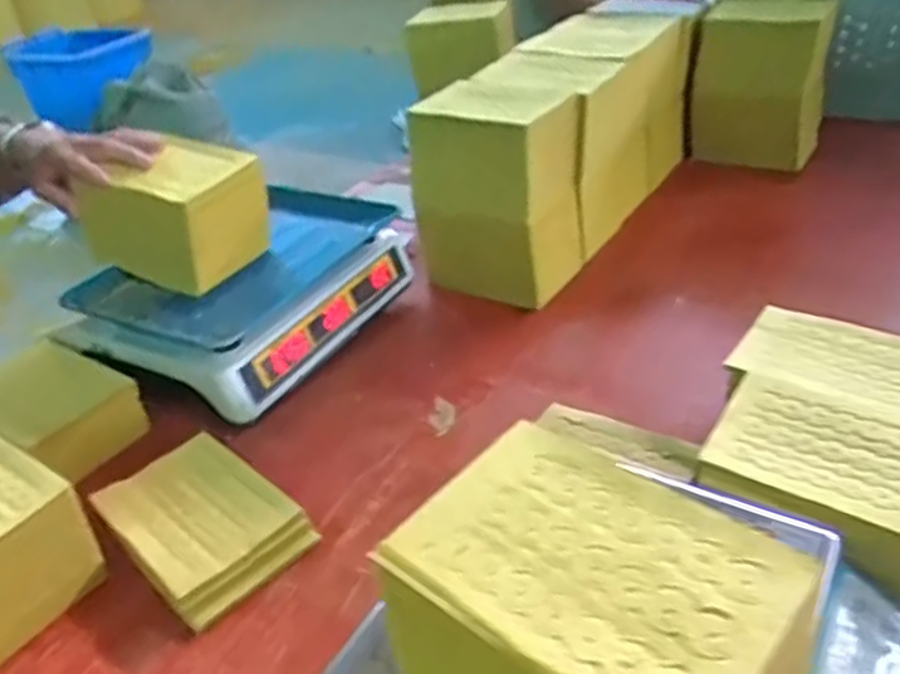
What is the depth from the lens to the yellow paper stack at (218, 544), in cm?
65.7
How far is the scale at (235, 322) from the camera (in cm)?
88.9
